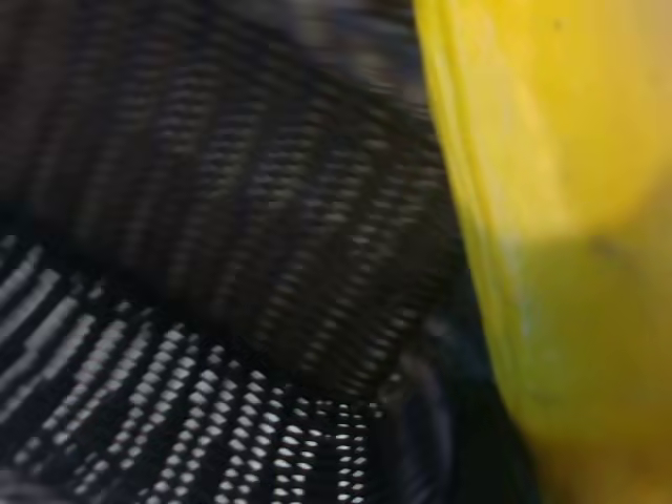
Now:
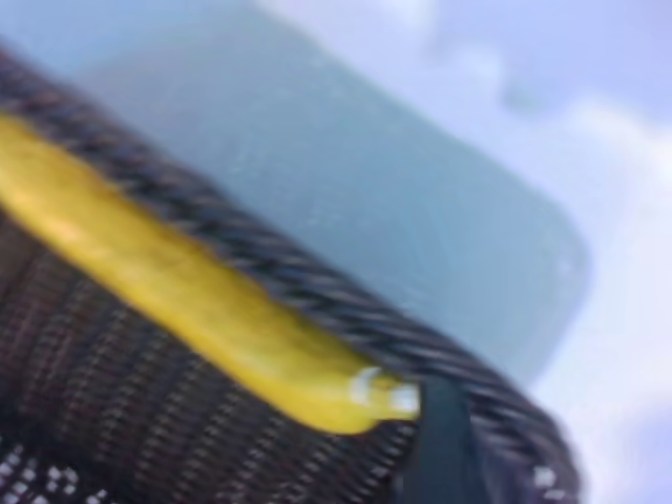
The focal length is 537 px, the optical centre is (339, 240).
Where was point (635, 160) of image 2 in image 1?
out of view
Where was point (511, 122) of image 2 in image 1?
out of view
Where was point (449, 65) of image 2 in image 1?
out of view
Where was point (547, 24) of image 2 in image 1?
out of view
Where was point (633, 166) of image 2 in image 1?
out of view
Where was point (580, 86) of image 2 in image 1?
out of view
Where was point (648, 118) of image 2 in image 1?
out of view
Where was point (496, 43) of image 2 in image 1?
out of view
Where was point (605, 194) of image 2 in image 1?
out of view
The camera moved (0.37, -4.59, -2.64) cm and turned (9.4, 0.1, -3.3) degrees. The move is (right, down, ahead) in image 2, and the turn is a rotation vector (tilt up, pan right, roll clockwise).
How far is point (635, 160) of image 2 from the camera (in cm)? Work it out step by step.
Match in image 1: out of view, so can't triangulate
Depth ≈ 28.5 cm
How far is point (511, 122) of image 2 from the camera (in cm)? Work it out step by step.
Match in image 1: out of view, so can't triangulate
Depth ≈ 28.9 cm
